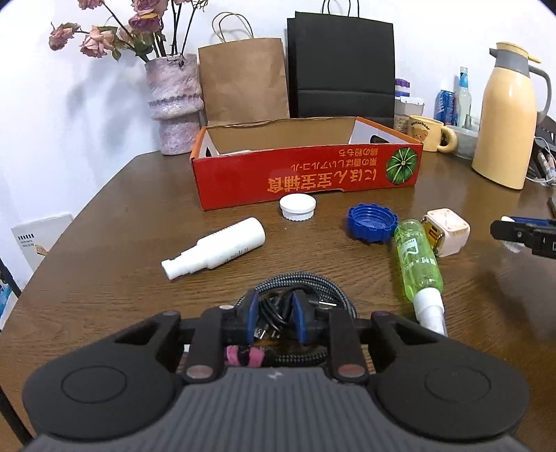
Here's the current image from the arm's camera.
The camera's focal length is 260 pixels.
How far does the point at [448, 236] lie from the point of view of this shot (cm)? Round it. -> I'd estimate 21 cm.
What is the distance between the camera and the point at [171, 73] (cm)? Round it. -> About 44 cm from the camera.
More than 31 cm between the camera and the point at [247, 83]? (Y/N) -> Y.
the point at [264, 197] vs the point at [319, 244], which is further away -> The point at [264, 197] is more distant.
